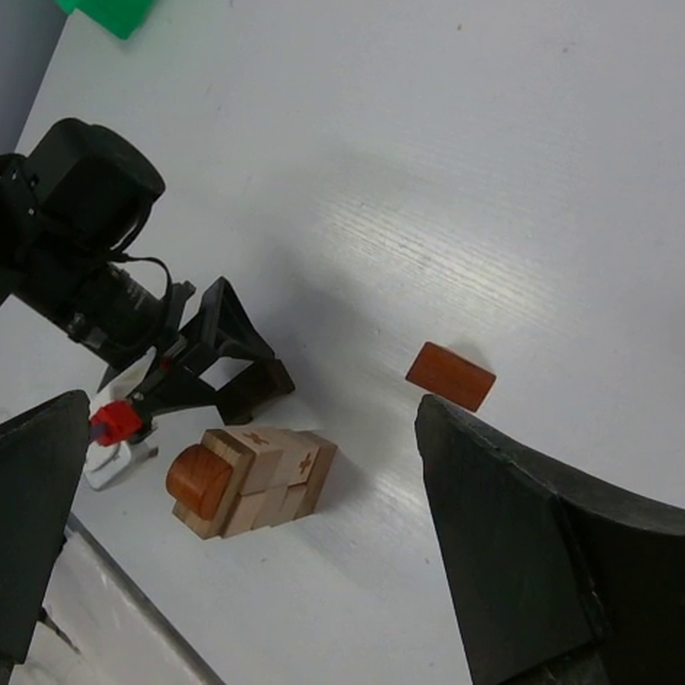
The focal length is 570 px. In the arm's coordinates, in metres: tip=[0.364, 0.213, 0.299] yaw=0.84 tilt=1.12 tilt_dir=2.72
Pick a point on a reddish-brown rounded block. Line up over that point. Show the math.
Reddish-brown rounded block: pixel (199, 474)
Where the gripper would land: (493, 415)
Gap right in the picture ≈ -0.132 m
Gap up in the picture ≈ -0.034 m
Picture right, in the arm's axes = (cos(yaw), sin(yaw)) = (cos(0.84), sin(0.84)) = (0.667, 0.745)
Picture up, in the arm's axes = (-sin(yaw), cos(yaw)) = (-0.745, 0.667)
Move = gap right × picture right + gap up × picture up = -0.132 × (0.667, 0.745) + (-0.034) × (-0.745, 0.667) = (-0.063, -0.121) m
Target = tip + move = (0.364, 0.213) + (-0.063, -0.121) = (0.301, 0.092) m
Distance to move = √((-0.063)² + (-0.121)²) = 0.136 m
Already lined up (within 0.02 m)? 0.136 ≥ 0.02, so no
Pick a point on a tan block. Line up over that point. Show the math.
Tan block: pixel (246, 511)
Where the gripper would land: (493, 415)
Gap right in the picture ≈ -0.129 m
Gap up in the picture ≈ -0.059 m
Picture right, in the arm's axes = (cos(yaw), sin(yaw)) = (cos(0.84), sin(0.84)) = (0.667, 0.745)
Picture up, in the arm's axes = (-sin(yaw), cos(yaw)) = (-0.745, 0.667)
Move = gap right × picture right + gap up × picture up = -0.129 × (0.667, 0.745) + (-0.059) × (-0.745, 0.667) = (-0.042, -0.135) m
Target = tip + move = (0.364, 0.213) + (-0.042, -0.135) = (0.322, 0.078) m
Distance to move = √((-0.042)² + (-0.135)²) = 0.141 m
Already lined up (within 0.02 m)? 0.141 ≥ 0.02, so no
